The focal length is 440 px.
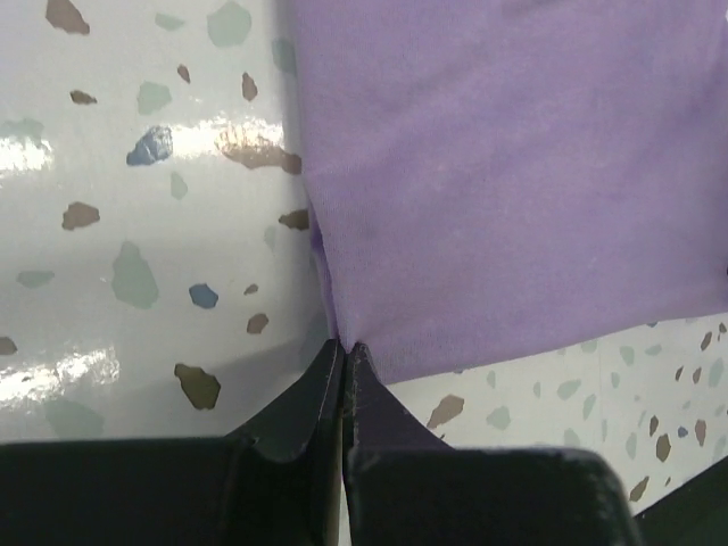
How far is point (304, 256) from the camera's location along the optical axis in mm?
161

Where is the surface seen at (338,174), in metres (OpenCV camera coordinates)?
(-0.012, -0.036, 0.155)

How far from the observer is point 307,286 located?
0.16m

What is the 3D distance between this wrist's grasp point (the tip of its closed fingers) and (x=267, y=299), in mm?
34

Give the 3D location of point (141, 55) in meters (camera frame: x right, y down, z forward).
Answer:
(-0.069, -0.066, 0.132)

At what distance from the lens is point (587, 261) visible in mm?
203

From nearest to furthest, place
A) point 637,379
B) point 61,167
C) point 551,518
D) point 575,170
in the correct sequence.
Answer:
point 551,518 → point 61,167 → point 575,170 → point 637,379

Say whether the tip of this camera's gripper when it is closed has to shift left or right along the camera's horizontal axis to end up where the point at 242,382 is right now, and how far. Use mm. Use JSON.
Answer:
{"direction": "left", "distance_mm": 37}

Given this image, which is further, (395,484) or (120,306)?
(120,306)

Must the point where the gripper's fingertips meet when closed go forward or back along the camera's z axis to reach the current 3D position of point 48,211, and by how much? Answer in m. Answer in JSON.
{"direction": "back", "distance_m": 0.022}

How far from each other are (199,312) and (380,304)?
0.204ft

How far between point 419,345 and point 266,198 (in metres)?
0.08

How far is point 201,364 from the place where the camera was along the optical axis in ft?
0.49

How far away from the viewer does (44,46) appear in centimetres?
12.1

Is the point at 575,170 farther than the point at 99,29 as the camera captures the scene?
Yes

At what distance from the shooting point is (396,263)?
164 mm

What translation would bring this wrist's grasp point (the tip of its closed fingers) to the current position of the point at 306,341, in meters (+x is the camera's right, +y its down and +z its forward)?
(-0.016, 0.000, 0.016)

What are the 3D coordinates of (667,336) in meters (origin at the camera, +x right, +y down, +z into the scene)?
(0.178, 0.036, 0.265)

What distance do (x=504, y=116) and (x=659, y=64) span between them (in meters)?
0.10

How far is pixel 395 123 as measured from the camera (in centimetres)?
16.1

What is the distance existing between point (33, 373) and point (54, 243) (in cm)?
3.9

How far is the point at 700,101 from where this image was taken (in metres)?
0.23

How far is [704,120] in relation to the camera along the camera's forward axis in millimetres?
231

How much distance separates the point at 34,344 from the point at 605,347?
253 millimetres

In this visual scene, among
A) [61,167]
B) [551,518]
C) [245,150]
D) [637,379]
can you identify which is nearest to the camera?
[551,518]

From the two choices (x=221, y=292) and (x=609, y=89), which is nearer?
(x=221, y=292)

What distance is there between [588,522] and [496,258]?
0.16 m
